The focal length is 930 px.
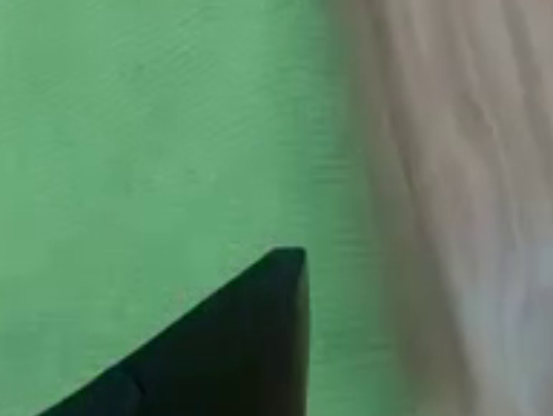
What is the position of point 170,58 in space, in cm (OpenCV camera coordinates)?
(-2.1, -3.0, 18.5)

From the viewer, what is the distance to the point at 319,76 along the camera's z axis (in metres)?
0.163

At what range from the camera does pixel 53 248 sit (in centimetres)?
20.4

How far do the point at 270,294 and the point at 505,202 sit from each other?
72 millimetres

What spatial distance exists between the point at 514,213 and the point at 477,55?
2.8 centimetres

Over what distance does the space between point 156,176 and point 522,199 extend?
0.244ft

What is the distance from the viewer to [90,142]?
0.200m

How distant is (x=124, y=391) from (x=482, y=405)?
9.4cm

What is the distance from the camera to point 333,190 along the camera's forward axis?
162 mm

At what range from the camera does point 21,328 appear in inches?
8.12

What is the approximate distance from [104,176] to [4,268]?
35 millimetres

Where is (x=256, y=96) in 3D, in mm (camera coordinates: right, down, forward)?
(-3, -21, 172)

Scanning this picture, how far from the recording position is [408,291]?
16.1 centimetres

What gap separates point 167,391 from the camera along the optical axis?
7.2 centimetres

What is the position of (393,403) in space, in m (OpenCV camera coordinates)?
(0.019, 0.031, 0.153)

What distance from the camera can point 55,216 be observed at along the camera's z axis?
0.204 metres

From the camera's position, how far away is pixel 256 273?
0.099 m
